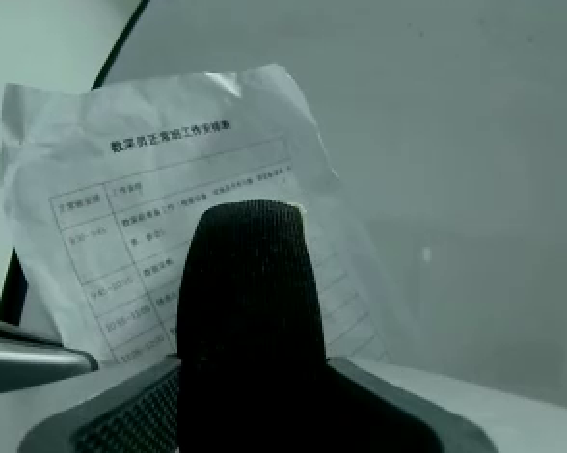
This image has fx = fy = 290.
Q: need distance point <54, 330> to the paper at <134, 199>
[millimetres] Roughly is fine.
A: 70 mm.
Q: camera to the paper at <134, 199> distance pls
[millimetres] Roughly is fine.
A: 126 mm.
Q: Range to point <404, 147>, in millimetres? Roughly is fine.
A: 280 mm.
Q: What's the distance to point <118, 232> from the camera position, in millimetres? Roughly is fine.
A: 121 mm.
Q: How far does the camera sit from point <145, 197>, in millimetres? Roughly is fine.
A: 129 mm.
